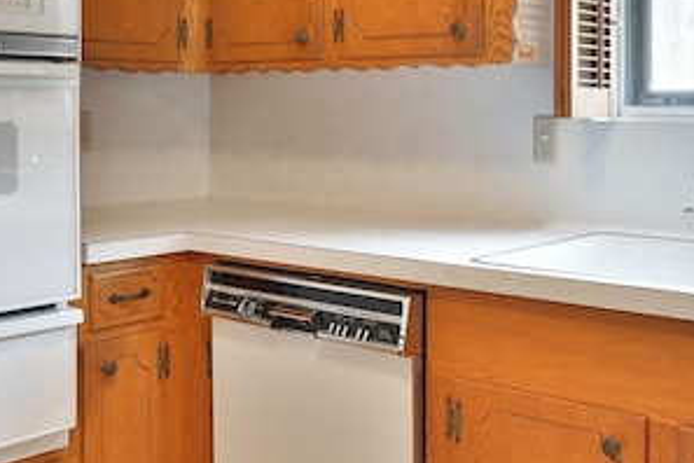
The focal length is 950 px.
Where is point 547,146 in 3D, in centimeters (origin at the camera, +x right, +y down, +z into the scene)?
(53, -23, 249)

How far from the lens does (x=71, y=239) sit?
2.18 meters

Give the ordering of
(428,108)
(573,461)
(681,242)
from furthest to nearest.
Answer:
(428,108)
(681,242)
(573,461)

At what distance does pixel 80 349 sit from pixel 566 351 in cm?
113

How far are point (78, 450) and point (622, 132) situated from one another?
4.98ft

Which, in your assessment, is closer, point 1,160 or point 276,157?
point 1,160

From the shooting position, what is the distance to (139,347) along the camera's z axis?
94.5 inches

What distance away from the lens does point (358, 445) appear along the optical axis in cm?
216

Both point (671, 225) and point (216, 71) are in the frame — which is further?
point (216, 71)

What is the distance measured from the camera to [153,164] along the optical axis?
10.2ft

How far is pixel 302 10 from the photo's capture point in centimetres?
257

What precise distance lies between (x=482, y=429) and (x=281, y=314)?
552 millimetres

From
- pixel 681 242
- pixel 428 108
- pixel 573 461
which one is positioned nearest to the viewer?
pixel 573 461

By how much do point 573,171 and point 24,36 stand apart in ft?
4.50

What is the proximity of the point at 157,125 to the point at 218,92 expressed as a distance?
0.86ft

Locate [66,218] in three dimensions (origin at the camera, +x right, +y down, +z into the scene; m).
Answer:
(-0.62, -0.03, 2.17)

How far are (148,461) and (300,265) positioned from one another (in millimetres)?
668

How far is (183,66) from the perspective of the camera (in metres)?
2.82

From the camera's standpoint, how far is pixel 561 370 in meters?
1.85

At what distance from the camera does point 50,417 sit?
2.19 meters

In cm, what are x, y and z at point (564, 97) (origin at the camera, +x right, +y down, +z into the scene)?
(51, -32, 221)

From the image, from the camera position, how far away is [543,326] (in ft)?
6.12

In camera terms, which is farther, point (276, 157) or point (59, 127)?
point (276, 157)
